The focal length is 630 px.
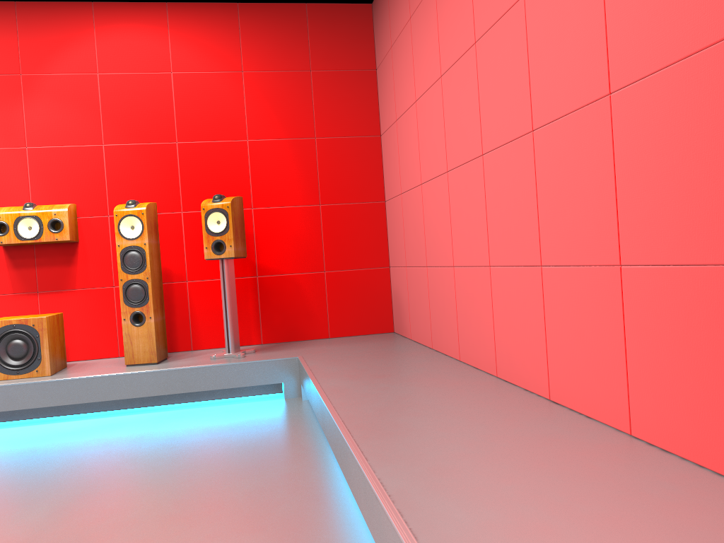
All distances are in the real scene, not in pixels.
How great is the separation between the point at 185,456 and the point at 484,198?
177 cm

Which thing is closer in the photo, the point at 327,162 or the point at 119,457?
the point at 119,457

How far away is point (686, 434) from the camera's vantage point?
5.24 ft

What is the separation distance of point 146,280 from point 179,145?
111 cm

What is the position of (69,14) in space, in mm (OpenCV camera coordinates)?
(-2032, -1786, 4358)

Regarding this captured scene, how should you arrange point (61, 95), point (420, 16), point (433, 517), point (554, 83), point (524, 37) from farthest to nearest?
point (61, 95), point (420, 16), point (524, 37), point (554, 83), point (433, 517)

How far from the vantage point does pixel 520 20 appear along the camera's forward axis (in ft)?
7.71

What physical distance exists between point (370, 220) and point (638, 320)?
312 centimetres

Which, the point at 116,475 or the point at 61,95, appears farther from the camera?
the point at 61,95

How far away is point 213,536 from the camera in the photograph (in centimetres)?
193

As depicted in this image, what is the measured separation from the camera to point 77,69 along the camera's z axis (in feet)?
14.3

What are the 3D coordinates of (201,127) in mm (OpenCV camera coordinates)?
(-1160, -1037, 4521)

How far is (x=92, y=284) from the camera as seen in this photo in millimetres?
4393

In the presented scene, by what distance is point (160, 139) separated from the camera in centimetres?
447

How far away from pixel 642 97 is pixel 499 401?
1.20 m

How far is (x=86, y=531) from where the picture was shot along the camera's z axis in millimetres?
2040

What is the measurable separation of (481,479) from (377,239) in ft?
10.8

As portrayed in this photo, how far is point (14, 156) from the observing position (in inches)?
169

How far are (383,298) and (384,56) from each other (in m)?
1.76

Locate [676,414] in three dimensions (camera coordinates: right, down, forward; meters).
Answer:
(0.82, 0.37, 1.63)

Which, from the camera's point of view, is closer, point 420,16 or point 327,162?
point 420,16

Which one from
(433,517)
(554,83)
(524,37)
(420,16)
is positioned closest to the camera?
(433,517)

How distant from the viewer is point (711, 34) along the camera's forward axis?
142 cm
